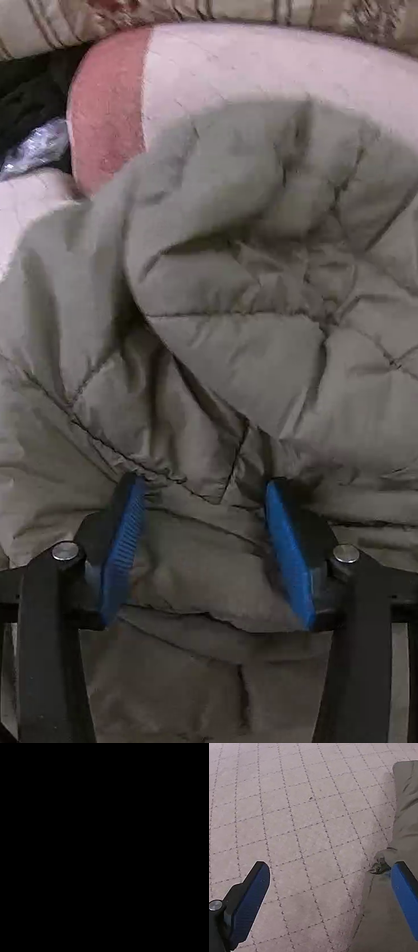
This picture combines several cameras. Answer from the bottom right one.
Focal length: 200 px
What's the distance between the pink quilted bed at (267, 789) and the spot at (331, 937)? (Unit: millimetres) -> 197
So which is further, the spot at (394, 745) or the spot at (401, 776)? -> spot at (394, 745)
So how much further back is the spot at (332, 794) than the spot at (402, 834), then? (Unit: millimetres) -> 72
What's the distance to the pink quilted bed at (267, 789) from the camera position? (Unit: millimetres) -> 254
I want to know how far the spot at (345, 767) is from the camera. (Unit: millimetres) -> 284
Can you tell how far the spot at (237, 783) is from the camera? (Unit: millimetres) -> 257
